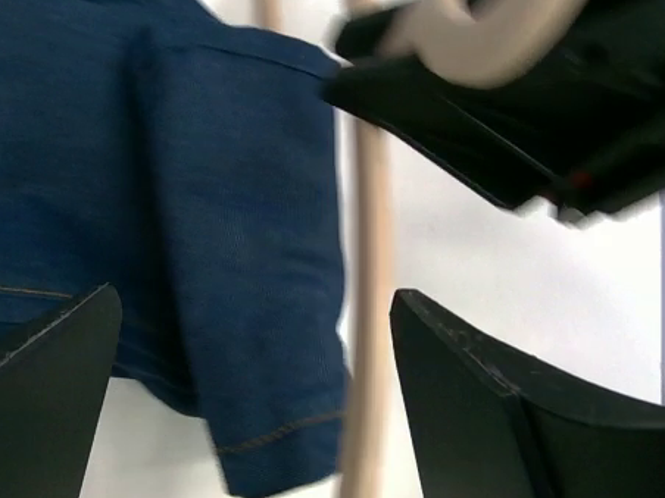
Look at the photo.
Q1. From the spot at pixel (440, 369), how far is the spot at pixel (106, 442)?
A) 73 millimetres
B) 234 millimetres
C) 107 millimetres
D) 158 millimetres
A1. B

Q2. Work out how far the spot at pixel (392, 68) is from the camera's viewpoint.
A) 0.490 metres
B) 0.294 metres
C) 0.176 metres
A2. C

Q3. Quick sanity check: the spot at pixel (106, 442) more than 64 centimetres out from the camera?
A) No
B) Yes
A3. A

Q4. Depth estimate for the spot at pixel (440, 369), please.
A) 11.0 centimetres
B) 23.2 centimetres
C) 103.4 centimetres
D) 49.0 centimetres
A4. A

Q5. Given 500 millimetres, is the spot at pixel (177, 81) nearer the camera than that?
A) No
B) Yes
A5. B

